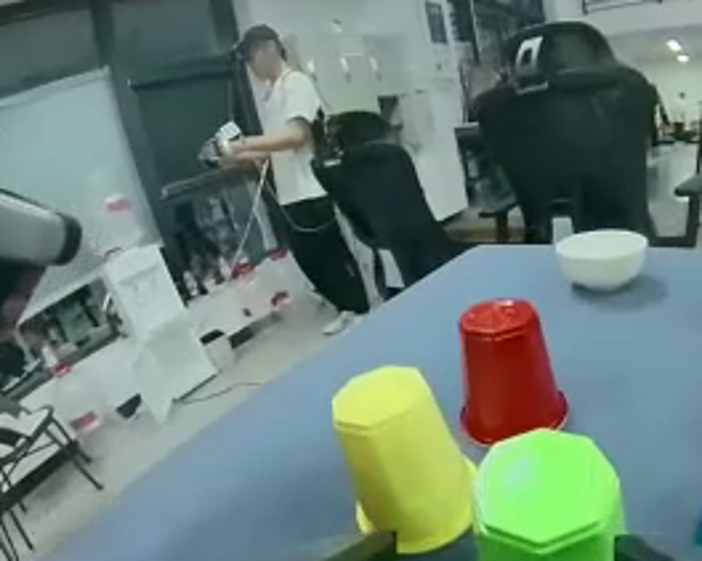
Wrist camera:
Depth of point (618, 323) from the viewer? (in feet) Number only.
1
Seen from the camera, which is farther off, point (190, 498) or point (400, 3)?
point (400, 3)
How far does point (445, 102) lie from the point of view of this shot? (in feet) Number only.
13
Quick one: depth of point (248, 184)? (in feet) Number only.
11
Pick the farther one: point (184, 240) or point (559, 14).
point (559, 14)
